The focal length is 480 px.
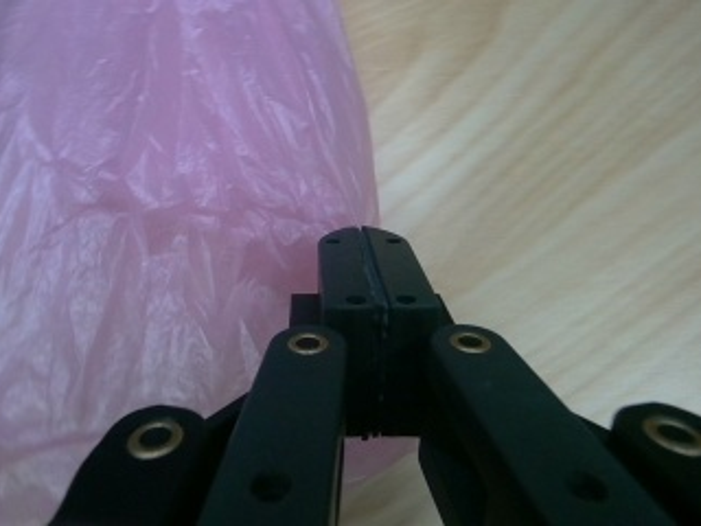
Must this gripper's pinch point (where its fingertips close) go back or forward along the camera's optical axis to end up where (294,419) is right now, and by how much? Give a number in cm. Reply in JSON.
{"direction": "back", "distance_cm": 5.5}

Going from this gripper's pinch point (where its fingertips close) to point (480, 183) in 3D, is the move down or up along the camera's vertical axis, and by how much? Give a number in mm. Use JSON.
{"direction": "up", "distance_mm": 31}

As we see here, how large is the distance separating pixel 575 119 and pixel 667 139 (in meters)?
0.027

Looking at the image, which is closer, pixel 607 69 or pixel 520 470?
pixel 520 470

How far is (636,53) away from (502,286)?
0.101 meters

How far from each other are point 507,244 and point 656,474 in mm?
80

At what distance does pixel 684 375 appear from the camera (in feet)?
0.385

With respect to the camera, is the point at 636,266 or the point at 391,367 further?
the point at 636,266

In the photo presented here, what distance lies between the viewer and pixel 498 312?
0.123 metres

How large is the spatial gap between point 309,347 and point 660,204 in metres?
0.116

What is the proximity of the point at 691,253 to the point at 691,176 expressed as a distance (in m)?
0.026

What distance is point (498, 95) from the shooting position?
0.505 ft

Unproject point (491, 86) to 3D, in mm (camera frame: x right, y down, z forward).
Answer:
(45, -57, 156)

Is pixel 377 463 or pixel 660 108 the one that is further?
pixel 660 108

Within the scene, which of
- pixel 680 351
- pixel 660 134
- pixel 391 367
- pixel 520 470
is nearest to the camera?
pixel 520 470

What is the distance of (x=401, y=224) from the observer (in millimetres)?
133

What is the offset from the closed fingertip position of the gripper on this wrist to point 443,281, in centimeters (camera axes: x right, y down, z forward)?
(2.1, -0.3, 1.2)

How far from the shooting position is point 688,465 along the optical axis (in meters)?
0.057

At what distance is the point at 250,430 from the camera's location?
0.057m

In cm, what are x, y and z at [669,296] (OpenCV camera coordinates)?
(8.1, 0.9, 12.6)

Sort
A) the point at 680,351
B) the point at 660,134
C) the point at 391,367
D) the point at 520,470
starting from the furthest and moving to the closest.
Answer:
1. the point at 660,134
2. the point at 680,351
3. the point at 391,367
4. the point at 520,470

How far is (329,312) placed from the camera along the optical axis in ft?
0.258

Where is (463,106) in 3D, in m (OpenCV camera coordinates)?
(0.035, -0.049, 0.152)

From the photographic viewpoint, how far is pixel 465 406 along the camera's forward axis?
63 millimetres

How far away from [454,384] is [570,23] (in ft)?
0.511

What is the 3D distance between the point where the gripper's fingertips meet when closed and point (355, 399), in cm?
3.6

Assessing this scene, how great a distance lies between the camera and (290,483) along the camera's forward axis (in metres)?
0.051
